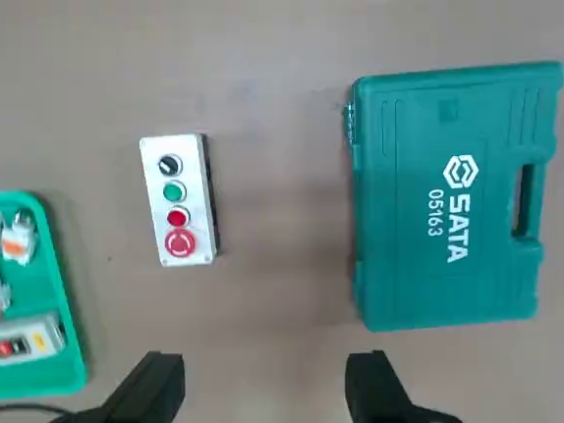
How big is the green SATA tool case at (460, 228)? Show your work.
Real size ≈ 33.8 cm
Opposite edges: (452, 70), (465, 323)
Apparent size = √((465 − 452)² + (323 − 70)²) = 253 px
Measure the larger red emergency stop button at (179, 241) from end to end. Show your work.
Real size ≈ 3.9 cm
Opposite edges: (179, 228), (179, 257)
Apparent size = 257 − 228 = 29 px
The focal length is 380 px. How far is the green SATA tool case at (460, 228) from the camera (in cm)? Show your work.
Depth = focal length × real size / apparent size = 380 × 33.8 / 253 = 50.8 cm
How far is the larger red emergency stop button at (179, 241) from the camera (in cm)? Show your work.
Depth = focal length × real size / apparent size = 380 × 3.9 / 29 = 51.1 cm
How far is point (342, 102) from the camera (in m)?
0.52
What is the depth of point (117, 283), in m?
0.59
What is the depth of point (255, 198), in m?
0.56
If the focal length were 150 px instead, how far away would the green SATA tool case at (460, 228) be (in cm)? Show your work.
Depth = focal length × real size / apparent size = 150 × 33.8 / 253 = 20.0 cm
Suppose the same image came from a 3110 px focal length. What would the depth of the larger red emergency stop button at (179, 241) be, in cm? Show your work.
Depth = focal length × real size / apparent size = 3110 × 3.9 / 29 = 418.2 cm
